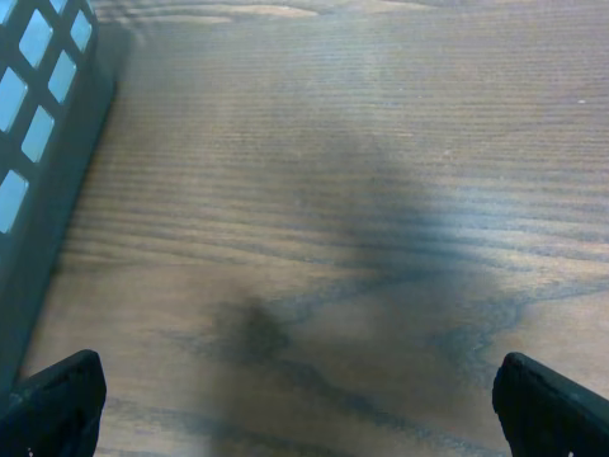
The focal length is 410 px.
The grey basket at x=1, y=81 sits 6 inches from the gripper's fingertips.
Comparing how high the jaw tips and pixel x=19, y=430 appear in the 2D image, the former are higher.
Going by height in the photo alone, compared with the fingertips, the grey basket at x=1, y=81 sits higher.
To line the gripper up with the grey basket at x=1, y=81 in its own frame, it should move 5 inches left and 2 inches up.
